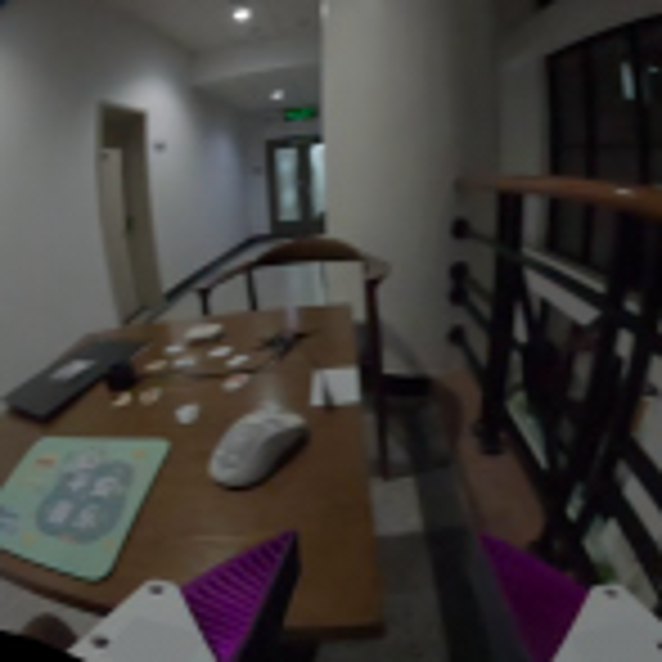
What's the depth to pixel (529, 312) in cm? Number only.
93

Could you figure out which of pixel (403, 488) and pixel (461, 358) is farther away?
pixel (461, 358)

Work out how far pixel (484, 506) is from the camera's viewpoint. [cm] Number only.
102

Work out how far pixel (168, 281) is from the camera's viewpoint. [cm] Number only.
415

For this image, determine the depth of pixel (511, 317). [cm] Number only.
108

Depth estimate for pixel (155, 132), please. [cm] Number only.
343

Give an estimate of the distance between pixel (484, 506) and pixel (168, 281). [cm] Number only.
403

